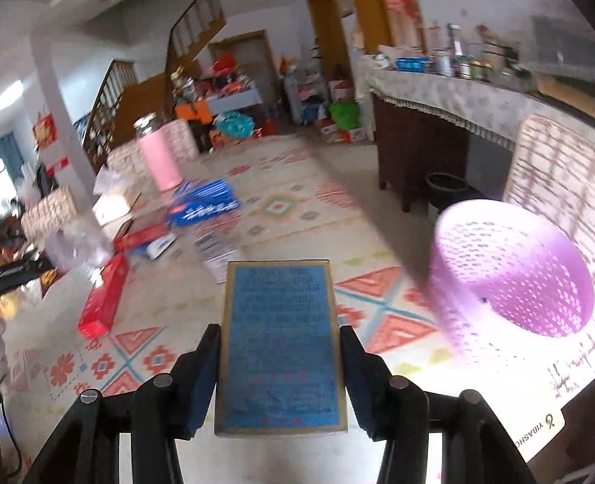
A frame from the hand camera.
Question: Find the depth of point (368, 157).
Answer: It's 2.40 meters away.

Question: How far is point (296, 66) from me, looking through this camera?
Answer: Approximately 3.34 meters.

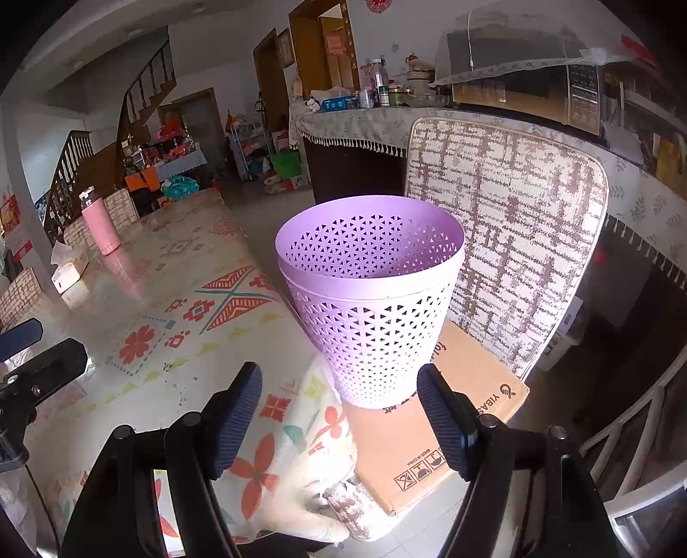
Question: Find the depth of point (354, 294).
Answer: It's 0.21 meters away.

Question: How far is point (539, 265) from me, looking through this camera?
Answer: Approximately 0.34 meters.

